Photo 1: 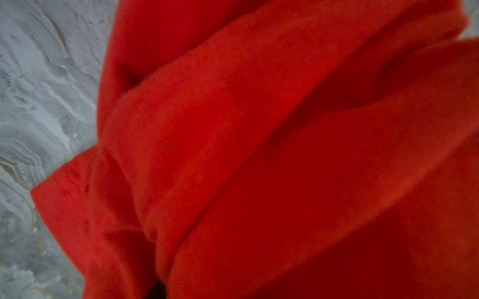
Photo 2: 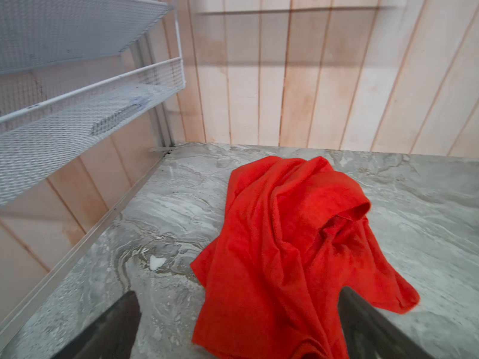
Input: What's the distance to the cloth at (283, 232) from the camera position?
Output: 20.0cm
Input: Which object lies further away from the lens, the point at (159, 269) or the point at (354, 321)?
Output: The point at (159, 269)
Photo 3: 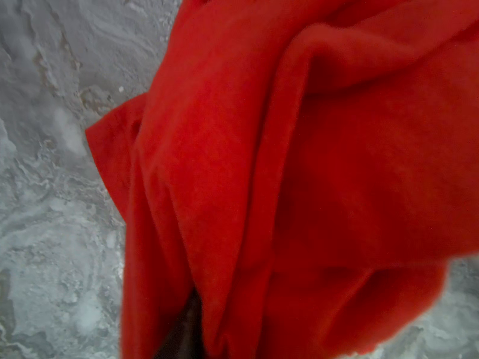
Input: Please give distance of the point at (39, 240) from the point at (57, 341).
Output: 6.1cm
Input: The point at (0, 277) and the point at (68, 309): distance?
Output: 4.6cm
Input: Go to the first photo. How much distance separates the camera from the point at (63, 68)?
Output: 10.2cm
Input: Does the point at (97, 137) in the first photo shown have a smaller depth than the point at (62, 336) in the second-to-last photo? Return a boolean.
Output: True
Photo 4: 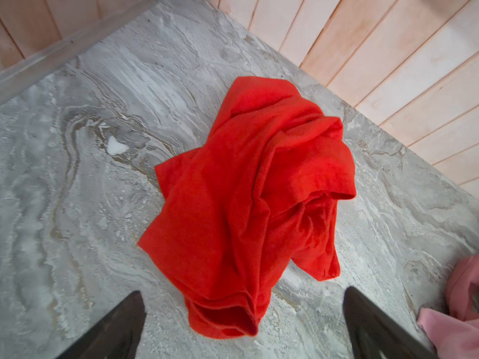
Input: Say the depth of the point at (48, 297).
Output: 15.5cm
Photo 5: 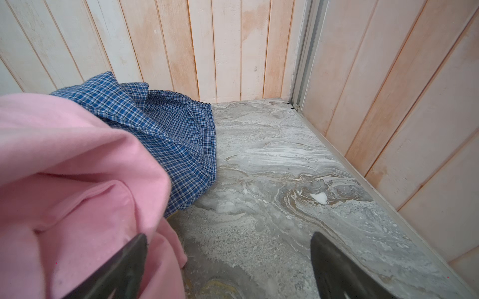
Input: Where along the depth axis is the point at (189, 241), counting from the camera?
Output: 19.1cm
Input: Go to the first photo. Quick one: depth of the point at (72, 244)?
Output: 9.8cm
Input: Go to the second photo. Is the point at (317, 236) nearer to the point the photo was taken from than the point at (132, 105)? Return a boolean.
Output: True
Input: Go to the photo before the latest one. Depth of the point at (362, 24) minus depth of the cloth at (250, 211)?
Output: 13.8cm
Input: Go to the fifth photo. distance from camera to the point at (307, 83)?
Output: 45.2cm
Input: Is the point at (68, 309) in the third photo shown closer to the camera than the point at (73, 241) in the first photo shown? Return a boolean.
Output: False
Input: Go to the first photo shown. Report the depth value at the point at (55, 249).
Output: 9.9cm
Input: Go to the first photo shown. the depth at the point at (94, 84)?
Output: 10.3cm
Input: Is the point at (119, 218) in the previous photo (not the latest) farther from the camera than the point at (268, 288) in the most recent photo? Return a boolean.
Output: True
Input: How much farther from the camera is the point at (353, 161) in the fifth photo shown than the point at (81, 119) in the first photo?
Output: 23.6cm
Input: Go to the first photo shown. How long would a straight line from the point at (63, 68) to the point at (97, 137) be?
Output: 4.9cm
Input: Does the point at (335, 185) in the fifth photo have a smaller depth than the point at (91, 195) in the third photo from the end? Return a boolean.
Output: False
